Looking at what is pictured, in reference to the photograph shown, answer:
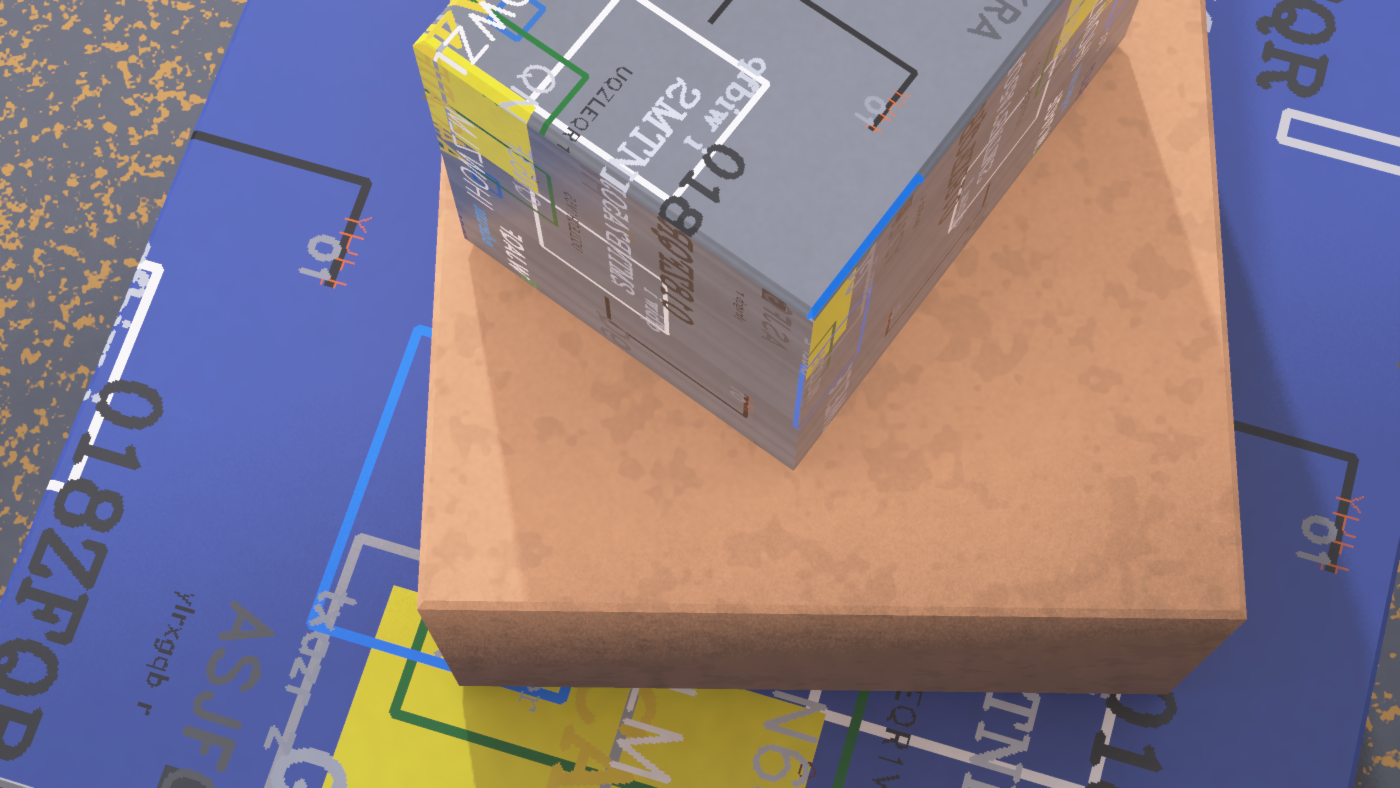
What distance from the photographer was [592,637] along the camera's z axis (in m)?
0.244

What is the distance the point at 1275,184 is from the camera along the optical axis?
0.966ft

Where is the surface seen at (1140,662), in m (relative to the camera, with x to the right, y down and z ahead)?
(0.051, 0.031, 0.254)

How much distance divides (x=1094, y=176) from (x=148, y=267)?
0.125 meters

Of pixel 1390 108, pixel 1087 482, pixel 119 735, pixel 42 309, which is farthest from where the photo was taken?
pixel 42 309

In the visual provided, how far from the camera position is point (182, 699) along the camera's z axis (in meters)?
0.273

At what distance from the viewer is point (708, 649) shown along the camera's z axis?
9.83 inches

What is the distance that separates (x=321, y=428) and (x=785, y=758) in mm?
73

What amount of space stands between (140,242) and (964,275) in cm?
23.7

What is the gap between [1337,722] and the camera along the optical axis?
0.891ft

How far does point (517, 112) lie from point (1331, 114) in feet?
0.469

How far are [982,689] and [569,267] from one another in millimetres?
81

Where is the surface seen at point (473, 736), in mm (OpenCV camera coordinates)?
(-28, 42, 271)

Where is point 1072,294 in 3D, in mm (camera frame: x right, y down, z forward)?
(41, -11, 243)

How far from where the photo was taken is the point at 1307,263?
291 millimetres

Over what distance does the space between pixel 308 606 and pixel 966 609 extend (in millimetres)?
89

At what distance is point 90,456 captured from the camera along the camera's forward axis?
0.283m

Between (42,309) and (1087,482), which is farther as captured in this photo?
(42,309)

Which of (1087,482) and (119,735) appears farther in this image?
(119,735)

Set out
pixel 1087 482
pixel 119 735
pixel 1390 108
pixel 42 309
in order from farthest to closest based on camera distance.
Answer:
pixel 42 309, pixel 1390 108, pixel 119 735, pixel 1087 482

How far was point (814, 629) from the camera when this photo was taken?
0.239 meters

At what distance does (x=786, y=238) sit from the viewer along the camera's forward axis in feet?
0.636
